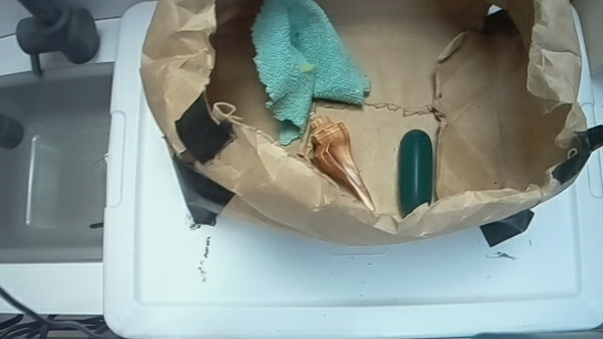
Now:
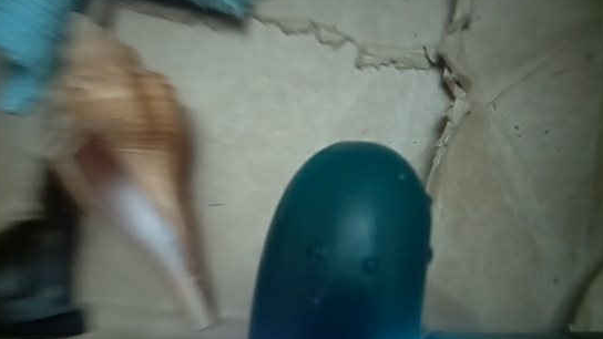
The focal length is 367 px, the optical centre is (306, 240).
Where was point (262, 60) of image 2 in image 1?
[369, 118]
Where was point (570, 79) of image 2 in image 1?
[483, 107]
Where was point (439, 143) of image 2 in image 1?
[438, 138]
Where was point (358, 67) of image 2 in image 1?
[404, 116]
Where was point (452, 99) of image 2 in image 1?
[440, 121]
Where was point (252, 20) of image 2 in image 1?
[364, 105]
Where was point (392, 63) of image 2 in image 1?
[416, 113]
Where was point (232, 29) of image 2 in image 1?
[357, 109]
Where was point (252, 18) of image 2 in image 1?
[364, 104]
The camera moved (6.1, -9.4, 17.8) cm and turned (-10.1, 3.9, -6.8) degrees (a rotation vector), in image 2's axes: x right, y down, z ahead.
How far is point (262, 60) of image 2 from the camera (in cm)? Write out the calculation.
In image 1: (369, 118)
Lens distortion: small
With the camera's turn undone = (369, 118) rotated by (10.1, -3.9, 6.8) degrees = (366, 51)
Shift in x = 366 - 262 = 104 px
Pixels from centre = 366 - 306 = 60 px
Depth = (focal length × move right - pixels from centre × move ahead) / shift = (367 × 6.1 - 60 × 17.8) / 104 = (2238.7 - 1068) / 104 = 1170.7 / 104 = 11.3 cm
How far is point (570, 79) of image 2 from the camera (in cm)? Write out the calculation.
In image 1: (483, 107)
Lens distortion: too large to triangulate
Estimated depth ≈ 10.5 cm
